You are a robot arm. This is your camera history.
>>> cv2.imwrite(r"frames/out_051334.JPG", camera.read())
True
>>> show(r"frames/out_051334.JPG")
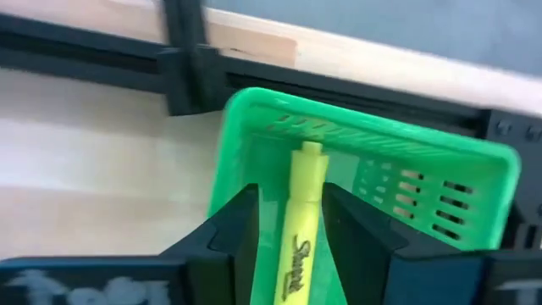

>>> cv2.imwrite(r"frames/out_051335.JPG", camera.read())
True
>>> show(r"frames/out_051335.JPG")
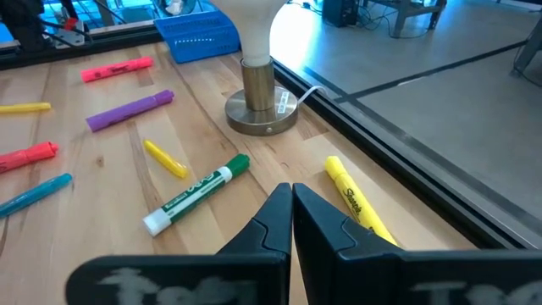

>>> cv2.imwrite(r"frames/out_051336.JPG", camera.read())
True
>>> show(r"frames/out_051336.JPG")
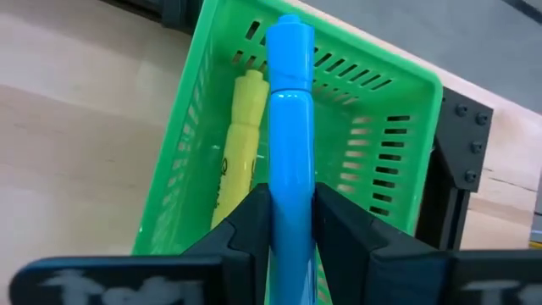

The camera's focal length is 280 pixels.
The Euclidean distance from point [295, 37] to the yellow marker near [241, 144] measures 61 mm.
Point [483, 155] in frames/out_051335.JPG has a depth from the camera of 1576 mm.
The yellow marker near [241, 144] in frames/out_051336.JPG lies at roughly 142 mm from the camera.
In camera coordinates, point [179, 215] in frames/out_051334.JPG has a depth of 145 mm.
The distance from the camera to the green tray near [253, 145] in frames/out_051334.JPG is 138 mm.
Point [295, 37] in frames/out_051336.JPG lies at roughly 99 mm from the camera.
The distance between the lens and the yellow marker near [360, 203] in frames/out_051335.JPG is 247 mm.
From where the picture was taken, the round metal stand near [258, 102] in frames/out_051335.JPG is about 351 mm away.
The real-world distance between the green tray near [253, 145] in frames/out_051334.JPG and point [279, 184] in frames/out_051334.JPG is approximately 24 mm.
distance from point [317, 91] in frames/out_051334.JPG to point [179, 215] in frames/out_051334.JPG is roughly 95 mm
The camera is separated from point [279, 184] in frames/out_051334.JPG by 142 mm.
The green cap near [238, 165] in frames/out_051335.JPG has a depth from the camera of 291 mm.
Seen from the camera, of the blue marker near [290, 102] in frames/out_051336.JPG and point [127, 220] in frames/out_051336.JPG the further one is point [127, 220] in frames/out_051336.JPG.
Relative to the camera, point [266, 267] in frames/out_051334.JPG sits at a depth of 146 mm.
